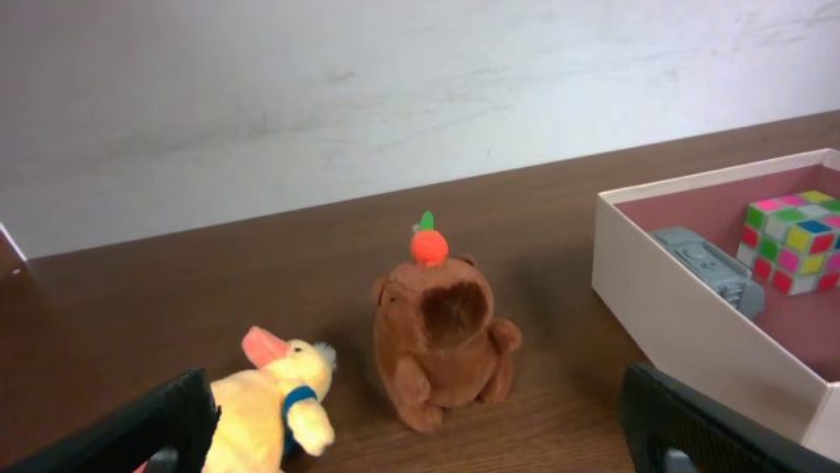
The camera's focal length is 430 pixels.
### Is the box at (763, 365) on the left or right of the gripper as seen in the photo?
right

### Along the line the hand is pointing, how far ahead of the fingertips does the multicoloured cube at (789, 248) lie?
0.211 metres

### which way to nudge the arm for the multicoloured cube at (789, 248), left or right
right

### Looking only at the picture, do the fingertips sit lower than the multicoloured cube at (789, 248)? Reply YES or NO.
YES

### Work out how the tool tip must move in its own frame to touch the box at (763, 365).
right: 0.159 metres / down: 0.066 metres / forward: 0.078 metres

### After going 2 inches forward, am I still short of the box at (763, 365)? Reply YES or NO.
YES

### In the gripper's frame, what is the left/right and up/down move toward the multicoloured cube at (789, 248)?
right: 0.277 metres / down: 0.074 metres

